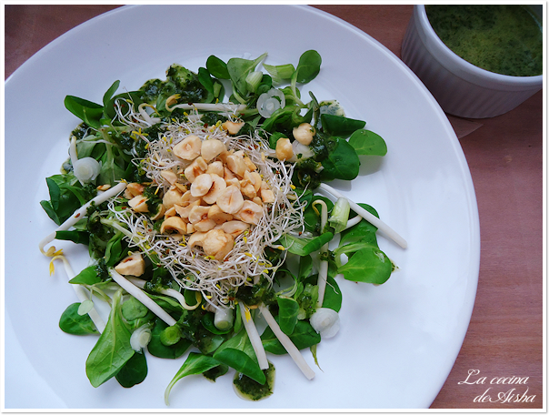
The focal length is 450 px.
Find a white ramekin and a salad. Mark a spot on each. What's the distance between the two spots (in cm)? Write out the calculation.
White ramekin: pixel (462, 75), depth: about 24.4 cm
Salad: pixel (214, 222), depth: about 22.8 cm
Gap across the image: about 15.5 cm
Depth gap = 24.4 - 22.8 = 1.6 cm
Total distance = sqrt(gap across the image^2 + depth gap^2) = sqrt(15.5^2 + 1.6^2) = 15.6 cm
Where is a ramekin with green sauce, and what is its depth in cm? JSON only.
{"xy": [476, 55], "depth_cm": 25.7}
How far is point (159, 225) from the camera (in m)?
0.236
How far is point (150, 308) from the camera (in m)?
0.234
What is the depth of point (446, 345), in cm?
22.4
